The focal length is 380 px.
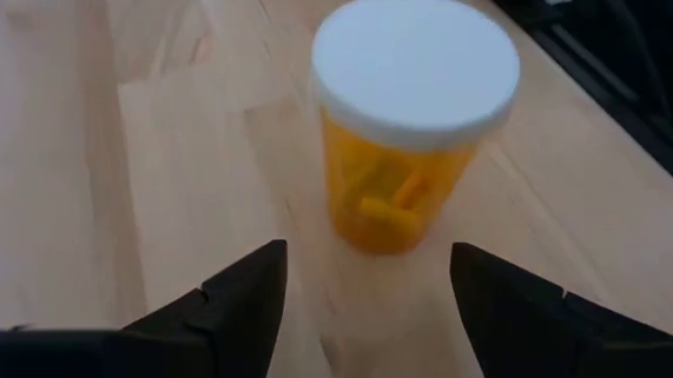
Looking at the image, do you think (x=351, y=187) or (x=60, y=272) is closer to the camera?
(x=351, y=187)

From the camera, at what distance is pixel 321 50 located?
0.085 m

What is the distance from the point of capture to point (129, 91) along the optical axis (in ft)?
0.561

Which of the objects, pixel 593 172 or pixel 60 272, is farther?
pixel 593 172

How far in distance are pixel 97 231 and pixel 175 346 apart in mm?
105

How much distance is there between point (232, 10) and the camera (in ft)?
0.677

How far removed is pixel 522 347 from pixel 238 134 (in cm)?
12.7

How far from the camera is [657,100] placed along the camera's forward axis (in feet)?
0.558

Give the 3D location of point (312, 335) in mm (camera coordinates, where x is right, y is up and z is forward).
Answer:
(-7, -45, 116)

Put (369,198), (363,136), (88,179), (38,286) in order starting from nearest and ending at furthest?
(363,136) < (369,198) < (38,286) < (88,179)

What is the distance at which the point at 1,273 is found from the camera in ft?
0.407

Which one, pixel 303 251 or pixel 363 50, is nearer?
pixel 363 50

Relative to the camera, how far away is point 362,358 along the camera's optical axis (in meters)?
0.113

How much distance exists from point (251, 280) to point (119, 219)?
8.3 cm

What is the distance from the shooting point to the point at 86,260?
12.7 centimetres

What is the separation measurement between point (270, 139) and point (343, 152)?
0.246 feet

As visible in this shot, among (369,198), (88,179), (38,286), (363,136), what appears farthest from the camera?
(88,179)

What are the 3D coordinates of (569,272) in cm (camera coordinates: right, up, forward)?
(8.1, -2.9, 13.0)

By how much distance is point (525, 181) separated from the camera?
5.91 inches

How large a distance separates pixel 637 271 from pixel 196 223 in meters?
0.156

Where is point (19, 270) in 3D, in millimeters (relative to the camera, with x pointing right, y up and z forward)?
(-104, -27, 125)

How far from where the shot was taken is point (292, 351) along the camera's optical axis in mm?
114

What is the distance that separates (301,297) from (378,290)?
0.025 m
